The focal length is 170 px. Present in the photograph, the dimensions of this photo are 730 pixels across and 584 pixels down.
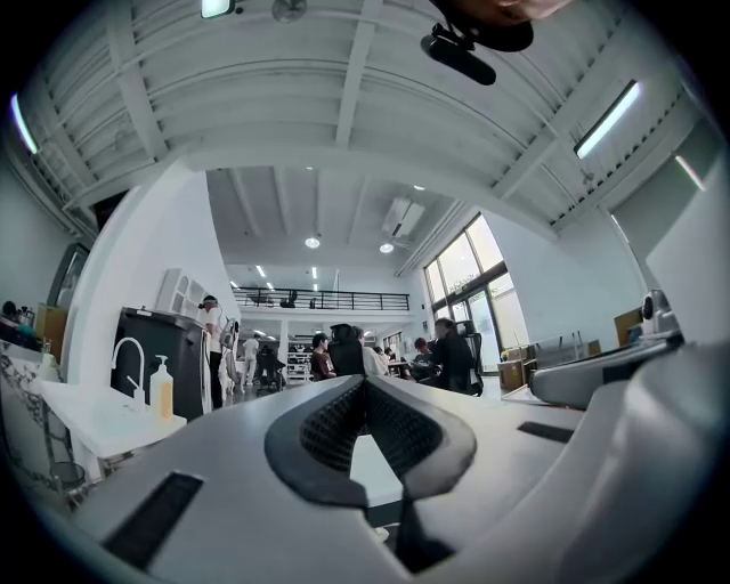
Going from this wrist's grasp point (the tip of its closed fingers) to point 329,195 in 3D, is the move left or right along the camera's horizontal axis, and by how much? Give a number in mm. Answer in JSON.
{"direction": "left", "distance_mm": 1163}

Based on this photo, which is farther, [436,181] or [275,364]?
[275,364]

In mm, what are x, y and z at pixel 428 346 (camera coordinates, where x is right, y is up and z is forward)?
(1236, -1031, 3036)

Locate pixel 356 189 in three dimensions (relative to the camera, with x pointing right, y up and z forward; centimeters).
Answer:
(-20.6, 342.5, 528.5)

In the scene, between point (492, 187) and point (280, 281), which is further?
point (280, 281)

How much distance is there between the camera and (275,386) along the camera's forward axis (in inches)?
145.86

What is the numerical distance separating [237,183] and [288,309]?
4.653 m

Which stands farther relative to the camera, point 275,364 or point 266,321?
point 266,321

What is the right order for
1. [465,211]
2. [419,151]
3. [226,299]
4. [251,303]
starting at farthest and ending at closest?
[251,303] → [465,211] → [226,299] → [419,151]

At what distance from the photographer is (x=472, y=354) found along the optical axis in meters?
1.666

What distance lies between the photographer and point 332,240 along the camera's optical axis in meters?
7.344

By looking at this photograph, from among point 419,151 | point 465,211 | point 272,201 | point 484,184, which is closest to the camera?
point 419,151

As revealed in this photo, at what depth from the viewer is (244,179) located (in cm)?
432.3

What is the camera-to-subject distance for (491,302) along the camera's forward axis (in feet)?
13.094

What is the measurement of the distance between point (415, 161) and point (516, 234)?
3.389 m

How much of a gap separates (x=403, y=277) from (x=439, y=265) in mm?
2119

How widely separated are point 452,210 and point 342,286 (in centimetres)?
499.9

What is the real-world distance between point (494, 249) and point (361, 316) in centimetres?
511.5

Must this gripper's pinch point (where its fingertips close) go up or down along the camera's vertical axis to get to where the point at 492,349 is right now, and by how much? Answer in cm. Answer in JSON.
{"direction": "down", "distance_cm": 152.4}

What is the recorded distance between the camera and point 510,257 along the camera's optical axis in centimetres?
318.7

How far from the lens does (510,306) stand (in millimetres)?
3451

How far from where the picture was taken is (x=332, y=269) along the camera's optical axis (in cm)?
744.3

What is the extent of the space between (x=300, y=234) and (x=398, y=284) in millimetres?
4962

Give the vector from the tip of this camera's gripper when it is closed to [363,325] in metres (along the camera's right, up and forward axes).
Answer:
(0.021, -1.442, 7.297)

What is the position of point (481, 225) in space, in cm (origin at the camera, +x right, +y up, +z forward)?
(350.9, 195.4, 428.2)

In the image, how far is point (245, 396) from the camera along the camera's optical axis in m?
2.948

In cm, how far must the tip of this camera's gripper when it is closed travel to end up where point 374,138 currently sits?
185.3
